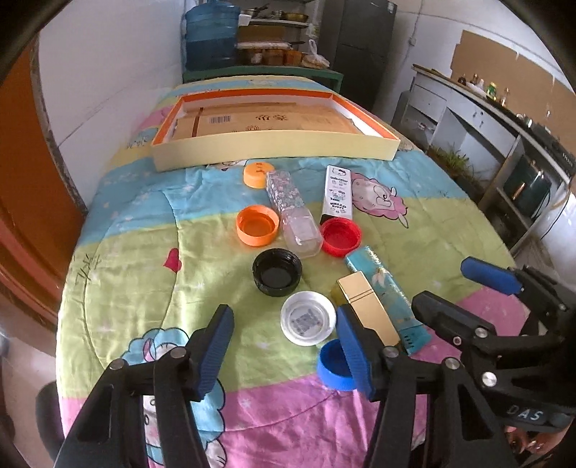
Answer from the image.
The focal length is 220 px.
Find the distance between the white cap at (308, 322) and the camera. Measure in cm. 12.3 cm
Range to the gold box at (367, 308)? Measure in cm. 11.5 cm
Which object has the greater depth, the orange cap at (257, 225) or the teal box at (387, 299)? The orange cap
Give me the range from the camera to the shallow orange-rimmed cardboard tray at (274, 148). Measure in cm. 21.5 cm
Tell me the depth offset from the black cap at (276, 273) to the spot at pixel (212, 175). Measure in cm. 5.8 cm
